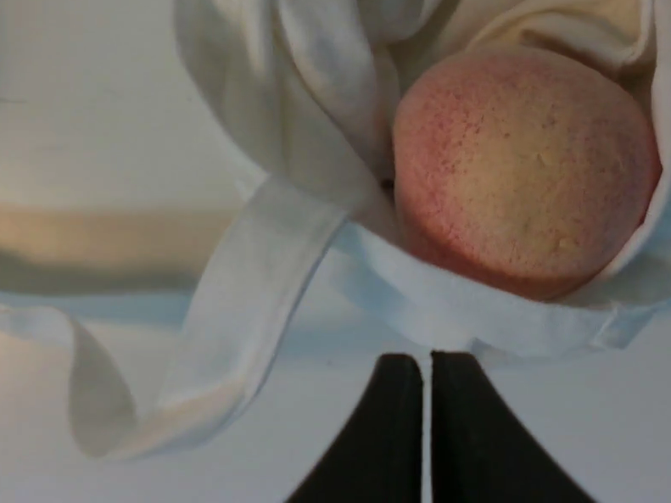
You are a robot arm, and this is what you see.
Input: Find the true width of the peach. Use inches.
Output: 3.0 inches
